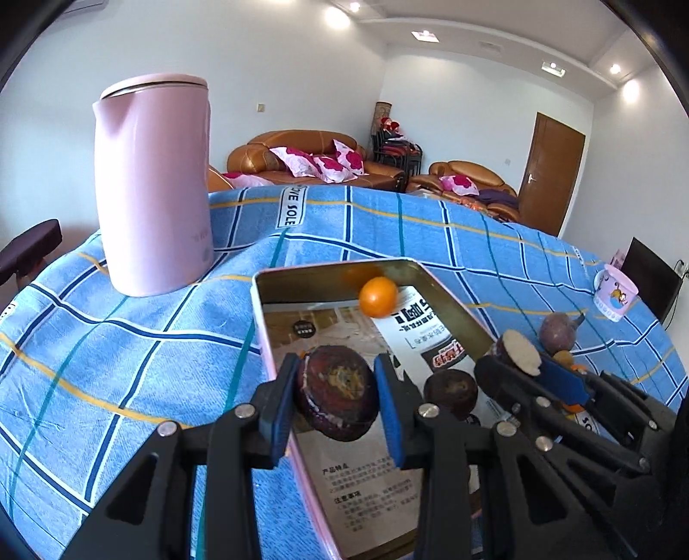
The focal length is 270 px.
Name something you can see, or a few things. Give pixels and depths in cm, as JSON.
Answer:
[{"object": "pink tin tray", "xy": [259, 310], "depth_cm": 16.1}, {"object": "orange", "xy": [378, 297], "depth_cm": 22.1}, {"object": "pink kettle", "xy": [155, 185], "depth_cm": 17.9}, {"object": "dark fruit", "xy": [451, 390], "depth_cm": 15.2}]

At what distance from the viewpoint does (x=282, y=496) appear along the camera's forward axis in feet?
0.355

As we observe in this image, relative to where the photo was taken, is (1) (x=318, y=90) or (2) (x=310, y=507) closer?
(2) (x=310, y=507)

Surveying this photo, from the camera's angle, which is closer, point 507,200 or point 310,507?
point 310,507

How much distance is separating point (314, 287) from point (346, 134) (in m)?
3.756

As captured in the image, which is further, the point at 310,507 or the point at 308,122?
the point at 308,122

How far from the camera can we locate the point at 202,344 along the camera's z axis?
0.181m

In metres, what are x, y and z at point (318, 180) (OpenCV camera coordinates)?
(-0.153, -0.939, 2.018)

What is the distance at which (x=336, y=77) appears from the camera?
8.446 feet

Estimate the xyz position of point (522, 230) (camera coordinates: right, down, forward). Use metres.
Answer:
(0.349, -0.120, 0.396)

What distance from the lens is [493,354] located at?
11.7cm

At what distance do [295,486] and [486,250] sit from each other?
1.299 feet

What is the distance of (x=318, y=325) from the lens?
21.8cm

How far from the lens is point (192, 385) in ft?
0.500

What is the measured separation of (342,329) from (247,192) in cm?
25.7

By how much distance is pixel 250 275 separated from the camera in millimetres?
254

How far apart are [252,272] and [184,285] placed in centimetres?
7.7

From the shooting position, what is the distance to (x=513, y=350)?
0.112 meters
